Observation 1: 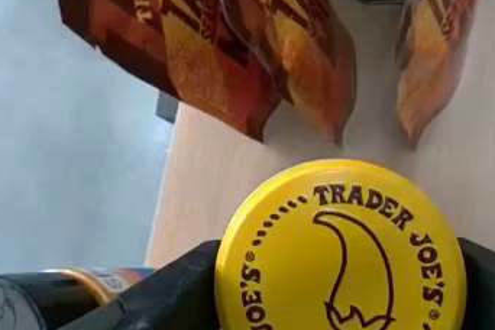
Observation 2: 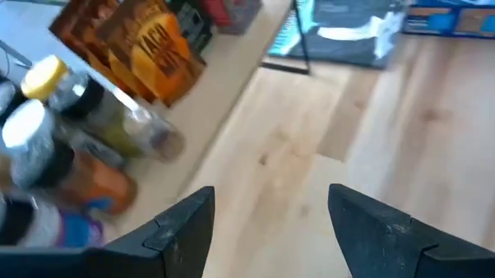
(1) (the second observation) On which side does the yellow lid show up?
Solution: left
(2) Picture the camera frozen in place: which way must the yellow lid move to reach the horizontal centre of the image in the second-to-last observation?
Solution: left
